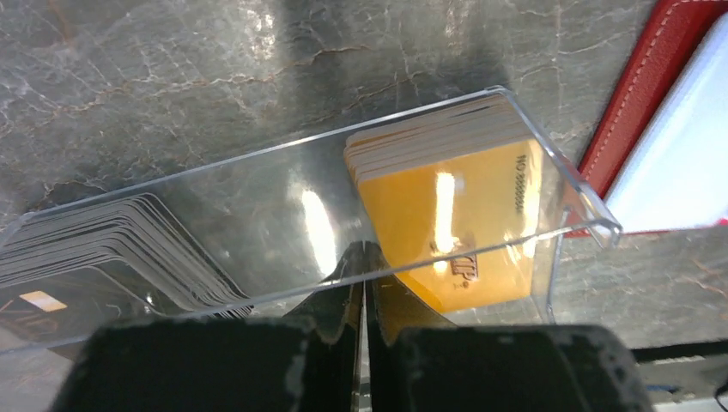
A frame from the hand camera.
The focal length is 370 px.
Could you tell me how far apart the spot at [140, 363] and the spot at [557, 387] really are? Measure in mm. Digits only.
35
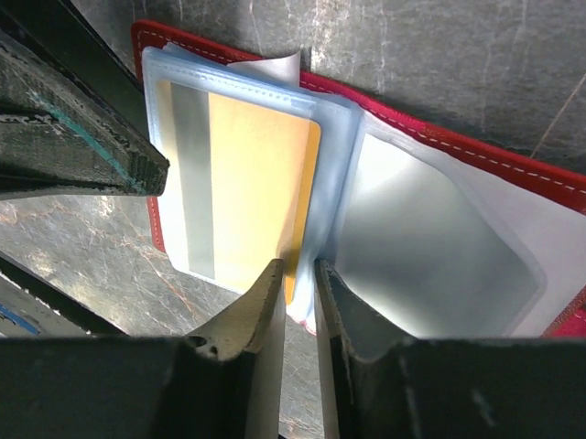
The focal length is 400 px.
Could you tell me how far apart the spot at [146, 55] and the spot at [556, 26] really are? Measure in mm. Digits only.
108
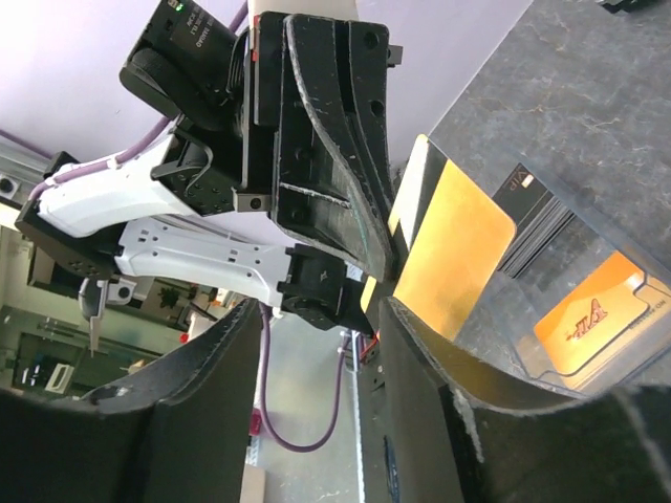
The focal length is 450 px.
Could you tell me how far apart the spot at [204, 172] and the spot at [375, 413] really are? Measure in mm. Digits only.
353
